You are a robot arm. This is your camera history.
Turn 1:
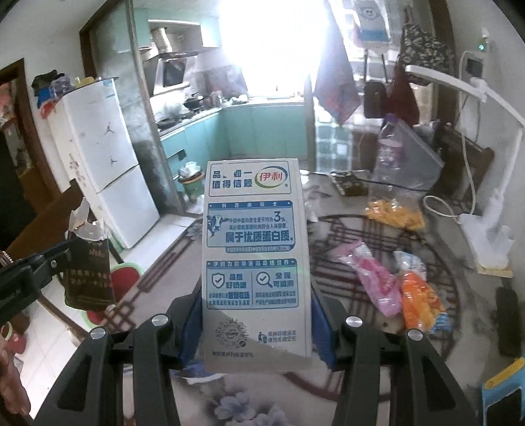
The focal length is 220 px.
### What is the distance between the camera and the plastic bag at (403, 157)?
44.7 cm

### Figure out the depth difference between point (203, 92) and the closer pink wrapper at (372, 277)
271.7 cm

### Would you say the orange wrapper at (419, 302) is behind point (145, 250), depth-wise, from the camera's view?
No

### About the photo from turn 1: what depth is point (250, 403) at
21.6 cm

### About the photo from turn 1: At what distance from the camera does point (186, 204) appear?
208.0 cm

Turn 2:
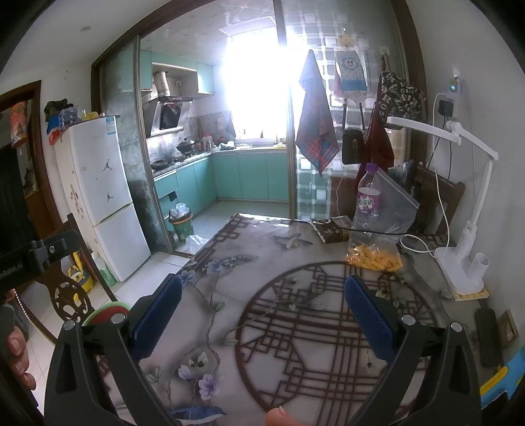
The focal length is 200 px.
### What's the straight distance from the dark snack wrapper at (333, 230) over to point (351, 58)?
86.3 cm

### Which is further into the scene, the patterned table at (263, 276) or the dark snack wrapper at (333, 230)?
The dark snack wrapper

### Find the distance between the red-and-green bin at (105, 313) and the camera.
47.0 cm

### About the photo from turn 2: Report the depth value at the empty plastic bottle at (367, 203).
47.2 cm

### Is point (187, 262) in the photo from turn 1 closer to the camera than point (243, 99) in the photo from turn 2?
Yes

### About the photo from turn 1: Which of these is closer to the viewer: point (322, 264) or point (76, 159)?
Point (322, 264)

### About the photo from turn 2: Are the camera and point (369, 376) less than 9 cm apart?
No

